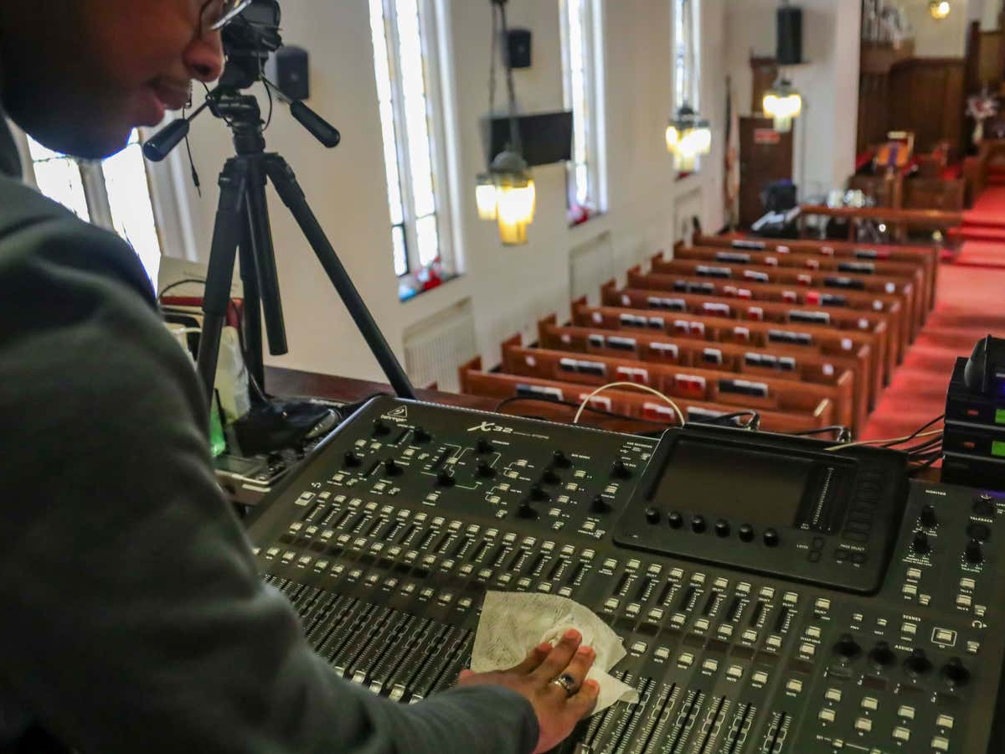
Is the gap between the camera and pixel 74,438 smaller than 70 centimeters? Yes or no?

no

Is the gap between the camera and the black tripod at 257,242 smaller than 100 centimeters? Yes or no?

no

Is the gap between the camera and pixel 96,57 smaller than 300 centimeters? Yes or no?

yes

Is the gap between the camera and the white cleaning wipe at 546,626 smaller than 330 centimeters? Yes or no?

yes

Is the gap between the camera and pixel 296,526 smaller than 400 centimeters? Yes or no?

yes

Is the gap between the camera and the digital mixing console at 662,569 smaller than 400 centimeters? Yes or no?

yes

